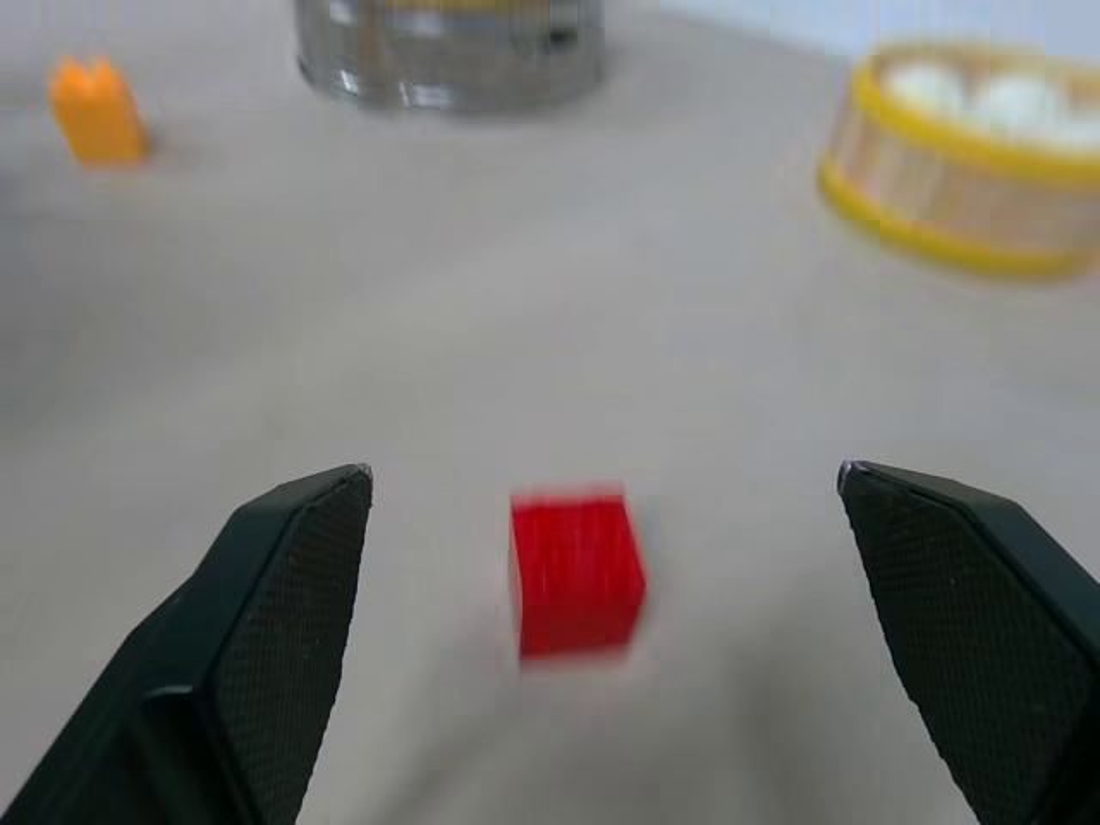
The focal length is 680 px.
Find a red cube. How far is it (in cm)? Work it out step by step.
Position in the image: (578, 571)
Edges: (569, 494), (586, 653)
Size in pixels = √((586 - 569)² + (653 - 494)²) = 160 px
Real size ≈ 4.0 cm
Depth = focal length · real size / size in pixels = 680 · 4.0 / 160 = 17.0 cm
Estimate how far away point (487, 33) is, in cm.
40.8
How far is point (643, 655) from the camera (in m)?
0.171
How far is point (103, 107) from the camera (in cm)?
34.0
